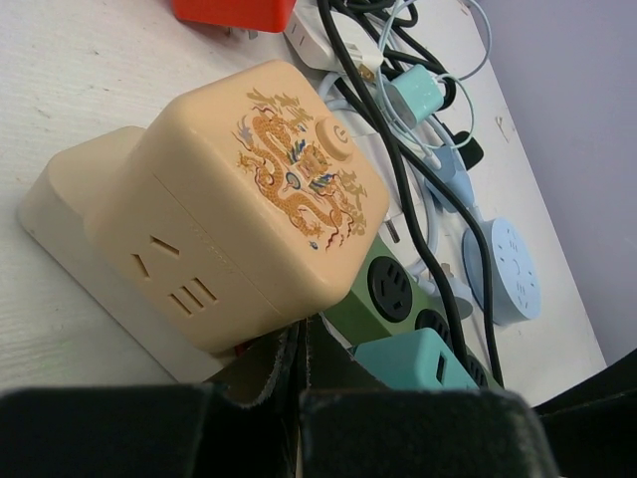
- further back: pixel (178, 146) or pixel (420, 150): pixel (420, 150)
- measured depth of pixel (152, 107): 6.9 inches
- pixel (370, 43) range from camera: 11.1 inches
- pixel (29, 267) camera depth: 4.9 inches
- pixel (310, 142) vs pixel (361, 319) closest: pixel (310, 142)
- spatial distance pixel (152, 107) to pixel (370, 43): 6.9 inches
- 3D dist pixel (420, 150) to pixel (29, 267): 11.9 inches
